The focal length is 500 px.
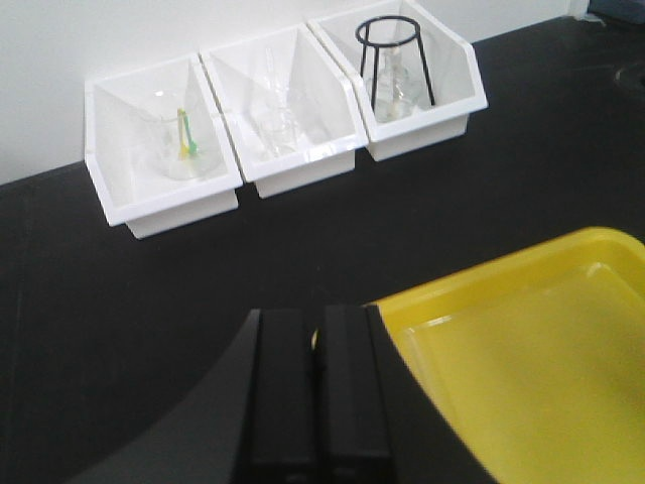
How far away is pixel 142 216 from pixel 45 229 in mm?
178

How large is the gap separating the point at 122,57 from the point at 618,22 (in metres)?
0.760

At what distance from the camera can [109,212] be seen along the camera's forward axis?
55.2 centimetres

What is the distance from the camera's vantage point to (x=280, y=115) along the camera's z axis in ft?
2.424

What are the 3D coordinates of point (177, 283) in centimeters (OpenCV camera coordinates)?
(-14.8, 7.2, 55.2)

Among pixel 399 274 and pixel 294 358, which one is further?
pixel 399 274

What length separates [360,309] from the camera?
113 millimetres

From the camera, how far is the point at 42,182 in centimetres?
71.6

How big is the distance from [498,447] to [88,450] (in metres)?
0.345

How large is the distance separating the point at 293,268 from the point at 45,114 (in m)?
0.418

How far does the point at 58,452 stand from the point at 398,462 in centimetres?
46.8

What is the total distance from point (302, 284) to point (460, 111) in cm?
28.8

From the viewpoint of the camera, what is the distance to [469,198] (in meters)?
0.585

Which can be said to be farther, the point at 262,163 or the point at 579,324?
the point at 262,163

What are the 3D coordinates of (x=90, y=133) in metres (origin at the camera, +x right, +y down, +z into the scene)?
(-0.258, -0.099, 0.583)

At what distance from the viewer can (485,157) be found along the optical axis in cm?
63.0

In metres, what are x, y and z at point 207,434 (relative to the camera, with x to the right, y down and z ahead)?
(-0.015, 0.031, 0.073)

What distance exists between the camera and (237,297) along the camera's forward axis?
52.8 centimetres

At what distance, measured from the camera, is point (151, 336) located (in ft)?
1.670

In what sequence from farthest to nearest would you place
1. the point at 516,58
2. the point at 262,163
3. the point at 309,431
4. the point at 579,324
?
the point at 516,58, the point at 262,163, the point at 579,324, the point at 309,431

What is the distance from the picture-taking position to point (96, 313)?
1.770ft

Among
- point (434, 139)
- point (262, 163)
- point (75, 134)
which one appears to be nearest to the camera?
point (262, 163)

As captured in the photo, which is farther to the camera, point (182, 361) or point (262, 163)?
point (262, 163)
